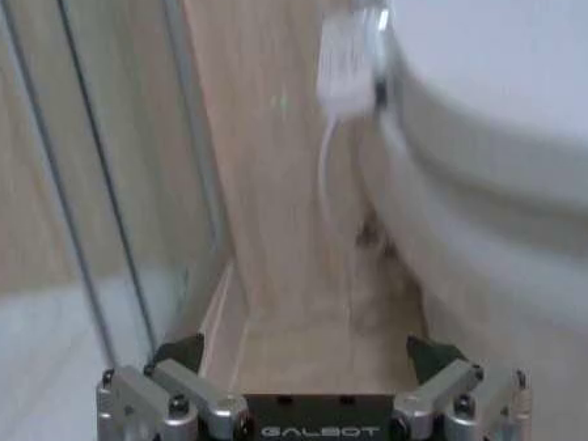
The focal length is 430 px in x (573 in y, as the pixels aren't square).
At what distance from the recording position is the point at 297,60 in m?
0.839

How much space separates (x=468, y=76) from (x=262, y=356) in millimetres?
715

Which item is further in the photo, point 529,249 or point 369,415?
point 529,249

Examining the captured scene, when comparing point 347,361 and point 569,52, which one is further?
point 347,361

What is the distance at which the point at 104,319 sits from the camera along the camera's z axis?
0.612 metres

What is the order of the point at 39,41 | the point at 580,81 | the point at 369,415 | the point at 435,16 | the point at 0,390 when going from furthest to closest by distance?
the point at 0,390, the point at 39,41, the point at 435,16, the point at 580,81, the point at 369,415

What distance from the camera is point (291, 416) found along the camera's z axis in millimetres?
130

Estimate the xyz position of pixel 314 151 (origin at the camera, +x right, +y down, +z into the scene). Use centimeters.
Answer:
(4.0, -11.0, 88.5)

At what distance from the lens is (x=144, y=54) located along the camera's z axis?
0.853 meters

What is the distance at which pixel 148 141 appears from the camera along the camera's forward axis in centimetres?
90.3

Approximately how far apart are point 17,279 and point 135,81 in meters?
0.487

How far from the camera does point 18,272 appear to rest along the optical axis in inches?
39.42

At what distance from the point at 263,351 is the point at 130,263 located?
0.357m

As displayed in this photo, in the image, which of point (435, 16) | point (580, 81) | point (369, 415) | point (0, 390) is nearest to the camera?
point (369, 415)

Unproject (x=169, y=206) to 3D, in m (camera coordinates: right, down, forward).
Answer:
(-0.282, -0.026, 0.947)

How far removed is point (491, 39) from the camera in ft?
1.007

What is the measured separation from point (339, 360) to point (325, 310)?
0.128 meters

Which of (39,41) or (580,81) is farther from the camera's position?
(39,41)

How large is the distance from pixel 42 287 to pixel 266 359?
22.16 inches

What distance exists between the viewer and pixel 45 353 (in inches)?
33.12

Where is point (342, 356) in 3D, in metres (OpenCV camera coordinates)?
(0.094, 0.203, 0.864)

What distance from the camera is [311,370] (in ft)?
2.792

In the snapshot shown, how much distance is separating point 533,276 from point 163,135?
2.625ft
